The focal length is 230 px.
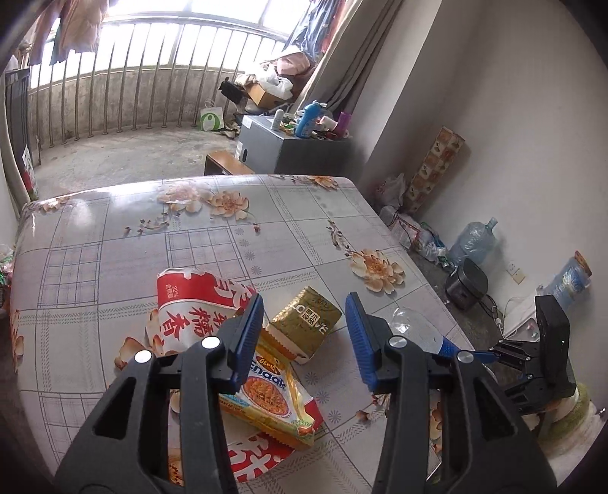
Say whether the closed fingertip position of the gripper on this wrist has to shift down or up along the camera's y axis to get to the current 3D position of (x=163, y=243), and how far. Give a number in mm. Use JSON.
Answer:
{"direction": "up", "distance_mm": 33}

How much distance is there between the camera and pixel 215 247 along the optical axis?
300 mm

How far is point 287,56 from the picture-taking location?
127.2cm

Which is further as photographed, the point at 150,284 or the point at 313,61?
the point at 313,61

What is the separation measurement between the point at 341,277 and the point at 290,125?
99.5 cm

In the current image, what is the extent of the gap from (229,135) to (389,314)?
200.2cm

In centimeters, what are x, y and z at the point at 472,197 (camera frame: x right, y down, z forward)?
(126.1, -33.6, 141.4)

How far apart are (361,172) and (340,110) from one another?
47.6 centimetres

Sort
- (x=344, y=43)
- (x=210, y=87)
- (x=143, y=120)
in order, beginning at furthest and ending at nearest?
(x=210, y=87) > (x=143, y=120) > (x=344, y=43)

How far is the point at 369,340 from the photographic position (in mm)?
77

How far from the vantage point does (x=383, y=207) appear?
1.556 metres

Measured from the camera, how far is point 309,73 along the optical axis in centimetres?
132.0

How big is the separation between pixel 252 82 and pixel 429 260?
1754mm

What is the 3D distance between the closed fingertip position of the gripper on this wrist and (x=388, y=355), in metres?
0.067

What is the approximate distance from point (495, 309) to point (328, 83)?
2032mm

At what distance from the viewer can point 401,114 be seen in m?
1.228

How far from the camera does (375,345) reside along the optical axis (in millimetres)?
74

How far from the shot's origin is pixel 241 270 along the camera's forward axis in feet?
0.948

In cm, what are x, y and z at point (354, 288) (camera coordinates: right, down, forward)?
(7.1, 6.8, 33.3)

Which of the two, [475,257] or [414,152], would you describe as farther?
[414,152]

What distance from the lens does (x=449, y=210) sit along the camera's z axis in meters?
1.587

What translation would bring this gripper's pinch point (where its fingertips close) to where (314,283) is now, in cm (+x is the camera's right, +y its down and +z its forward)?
(1.2, 2.1, 18.3)

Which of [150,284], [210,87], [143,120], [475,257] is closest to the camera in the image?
[150,284]

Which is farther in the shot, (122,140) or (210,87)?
(210,87)

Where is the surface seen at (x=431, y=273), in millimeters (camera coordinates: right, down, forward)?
(797, 199, 1326)

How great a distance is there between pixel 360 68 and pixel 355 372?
1.625 m

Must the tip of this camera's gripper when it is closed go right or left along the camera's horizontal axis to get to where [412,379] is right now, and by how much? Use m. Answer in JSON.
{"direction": "right", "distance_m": 0.032}
